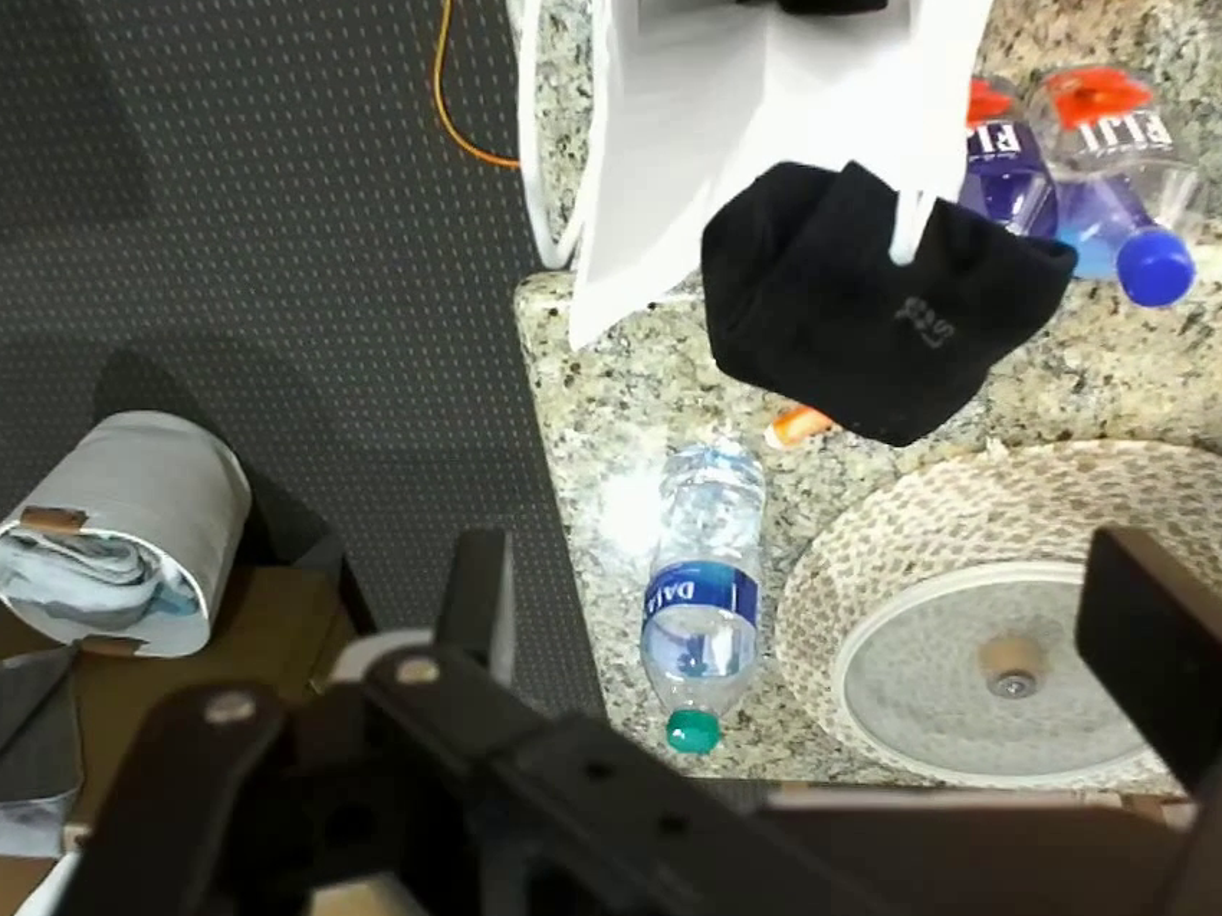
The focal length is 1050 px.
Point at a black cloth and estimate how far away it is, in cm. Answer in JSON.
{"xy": [866, 334], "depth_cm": 31.8}
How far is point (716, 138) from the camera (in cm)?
38.7
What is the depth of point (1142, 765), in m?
0.80
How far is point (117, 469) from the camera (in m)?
1.93
